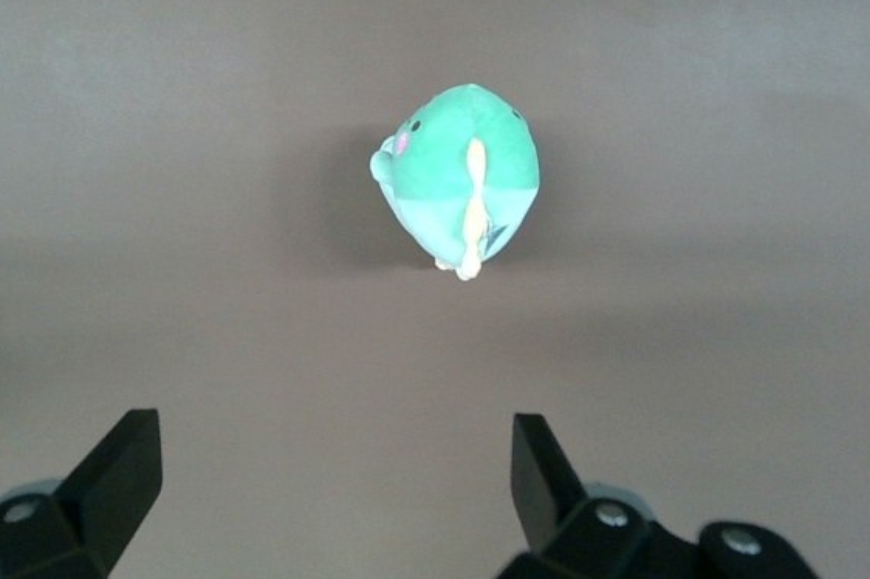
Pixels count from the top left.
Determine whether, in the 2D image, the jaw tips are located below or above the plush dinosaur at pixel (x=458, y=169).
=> Below.
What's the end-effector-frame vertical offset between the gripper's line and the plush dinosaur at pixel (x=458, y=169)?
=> Up by 59 mm.
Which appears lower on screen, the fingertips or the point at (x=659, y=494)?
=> The point at (x=659, y=494).
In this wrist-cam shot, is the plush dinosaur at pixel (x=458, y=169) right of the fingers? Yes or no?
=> Yes.
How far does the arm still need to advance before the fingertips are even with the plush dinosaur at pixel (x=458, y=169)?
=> 232 mm.
